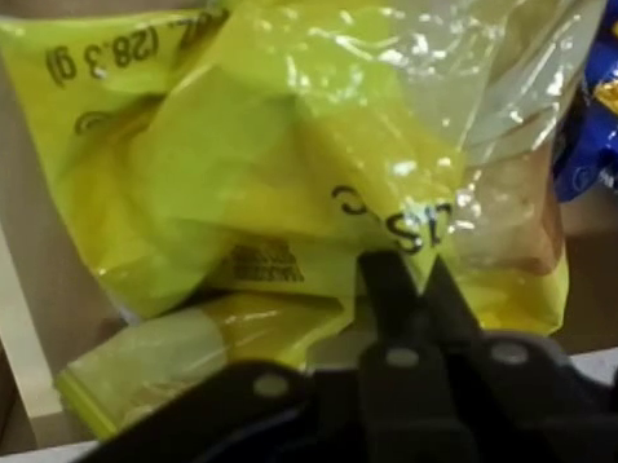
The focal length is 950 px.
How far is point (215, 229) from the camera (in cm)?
16.1
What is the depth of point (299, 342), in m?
0.169
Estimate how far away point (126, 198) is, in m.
0.165
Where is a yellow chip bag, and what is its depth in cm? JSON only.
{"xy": [282, 129], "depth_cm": 14.6}
